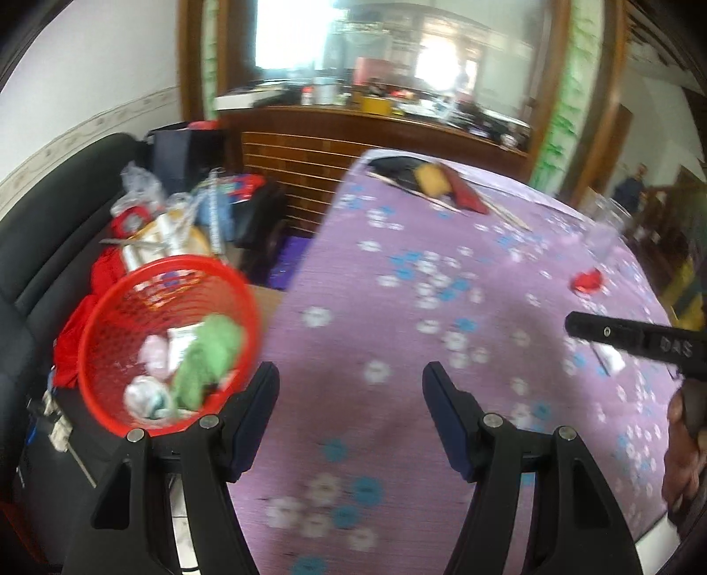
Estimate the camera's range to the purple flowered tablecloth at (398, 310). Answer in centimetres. Around 29.3 cm.
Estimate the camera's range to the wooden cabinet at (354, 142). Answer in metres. Around 0.811 m.
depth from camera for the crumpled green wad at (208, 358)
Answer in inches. Around 9.5 in.
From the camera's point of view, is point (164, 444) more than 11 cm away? No.
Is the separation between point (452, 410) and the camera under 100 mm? Yes.
